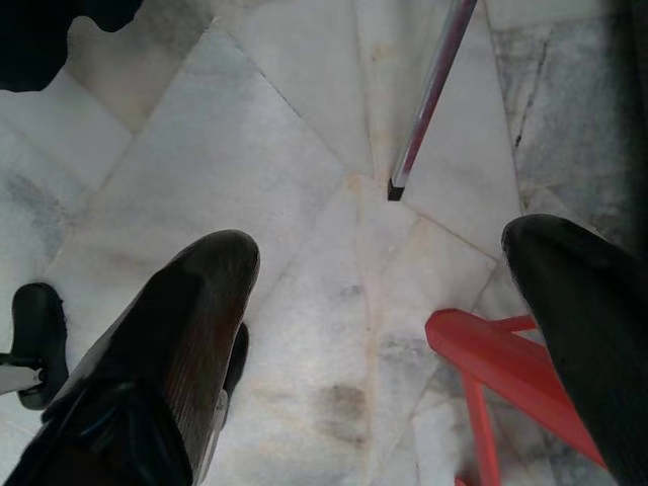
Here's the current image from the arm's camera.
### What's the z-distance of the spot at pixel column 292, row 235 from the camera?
Approximately 0.684 meters.

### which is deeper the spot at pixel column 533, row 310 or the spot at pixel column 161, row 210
The spot at pixel column 161, row 210.

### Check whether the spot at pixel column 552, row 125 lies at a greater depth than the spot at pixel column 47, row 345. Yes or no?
Yes.

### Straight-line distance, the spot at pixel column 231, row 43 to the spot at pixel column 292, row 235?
Approximately 0.331 meters.

